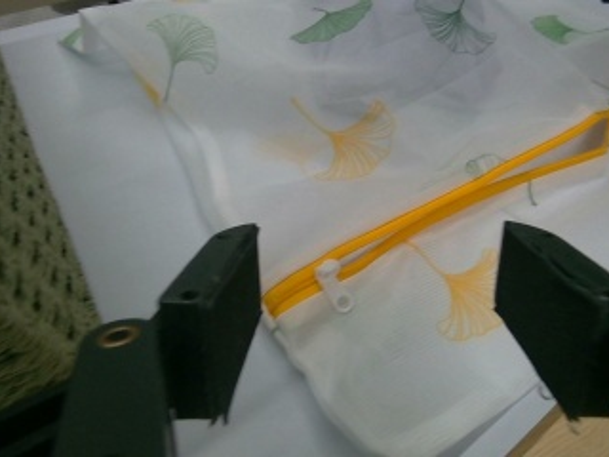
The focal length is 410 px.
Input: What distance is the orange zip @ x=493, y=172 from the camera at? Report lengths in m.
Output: 0.216
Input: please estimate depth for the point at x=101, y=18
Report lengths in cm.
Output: 27.1
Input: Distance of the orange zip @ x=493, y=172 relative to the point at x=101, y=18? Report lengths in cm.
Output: 25.8
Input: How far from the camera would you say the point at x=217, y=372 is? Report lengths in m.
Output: 0.073
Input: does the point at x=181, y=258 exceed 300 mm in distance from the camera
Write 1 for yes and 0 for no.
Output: 0
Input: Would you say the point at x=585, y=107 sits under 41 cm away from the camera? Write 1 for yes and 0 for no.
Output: 1
